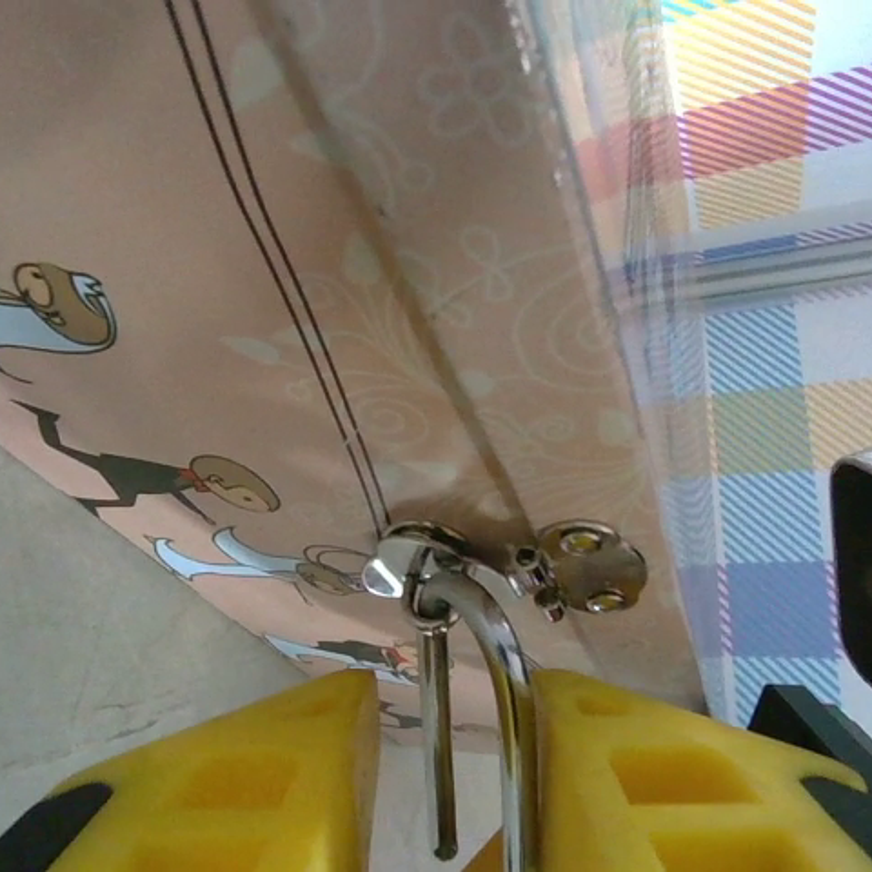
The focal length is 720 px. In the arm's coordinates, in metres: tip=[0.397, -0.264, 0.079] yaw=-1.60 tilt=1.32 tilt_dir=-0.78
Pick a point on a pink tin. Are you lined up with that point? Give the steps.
Pink tin: pixel (146, 182)
Going straight down, the gripper lands at: (421, 708)
Offset right in the image ≈ -0.058 m
Offset up in the image ≈ 0.040 m
Image right, in the arm's axes = (cos(yaw), sin(yaw)) = (cos(-1.60), sin(-1.60)) = (-0.029, -1.000)
Image up, in the arm's axes = (-sin(yaw), cos(yaw)) = (1.000, -0.029)
Move = offset right * image right + offset up * image up = -0.058 * (-0.029, -1.000) + 0.040 * (1.000, -0.029) = (0.042, 0.057) m
New position = tip + move = (0.397, -0.264) + (0.042, 0.057) = (0.439, -0.207) m
Length of the move = sqrt(0.042^2 + 0.057^2) = 0.071 m
Lined up (within 0.02 m)? 0.071 >= 0.02, so no
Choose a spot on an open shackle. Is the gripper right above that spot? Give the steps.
Open shackle: pixel (504, 673)
Going straight down, the gripper lands at: (421, 708)
Offset right in the image ≈ -0.007 m (measured parallel to the ground, though from here the point appears right of the landing spot)
Offset up in the image ≈ 0.004 m
Image right, in the arm's axes = (cos(yaw), sin(yaw)) = (cos(-1.60), sin(-1.60)) = (-0.029, -1.000)
Image up, in the arm's axes = (-sin(yaw), cos(yaw)) = (1.000, -0.029)
Move = offset right * image right + offset up * image up = -0.007 * (-0.029, -1.000) + 0.004 * (1.000, -0.029) = (0.004, 0.007) m
New position = tip + move = (0.397, -0.264) + (0.004, 0.007) = (0.401, -0.257) m
Length of the move = sqrt(0.004^2 + 0.007^2) = 0.008 m
Lined up (within 0.02 m)? 0.008 < 0.02, so yes
